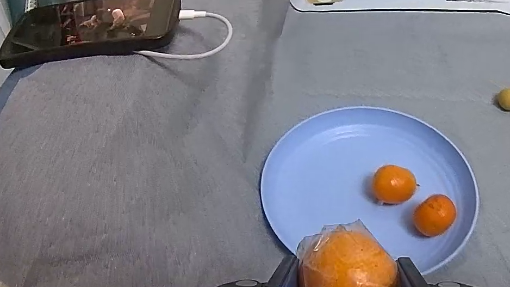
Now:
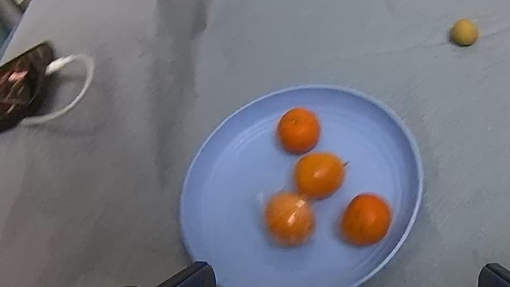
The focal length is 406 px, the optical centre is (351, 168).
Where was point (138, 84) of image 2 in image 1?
[239, 61]
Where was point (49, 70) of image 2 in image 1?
[181, 15]
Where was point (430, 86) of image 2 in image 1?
[477, 135]
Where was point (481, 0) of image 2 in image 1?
out of view
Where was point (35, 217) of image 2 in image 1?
[140, 143]
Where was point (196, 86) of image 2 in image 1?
[271, 84]
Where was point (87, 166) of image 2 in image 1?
[192, 116]
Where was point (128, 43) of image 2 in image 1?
[235, 22]
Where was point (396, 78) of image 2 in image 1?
[450, 122]
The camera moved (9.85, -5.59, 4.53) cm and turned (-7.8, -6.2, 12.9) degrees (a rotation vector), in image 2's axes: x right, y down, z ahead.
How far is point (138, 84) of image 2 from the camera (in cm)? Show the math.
In image 1: (239, 61)
Lens distortion: too large to triangulate
Estimated depth ≈ 32.9 cm
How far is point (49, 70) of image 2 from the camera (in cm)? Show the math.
In image 1: (181, 15)
Lens distortion: too large to triangulate
Estimated depth ≈ 24.3 cm
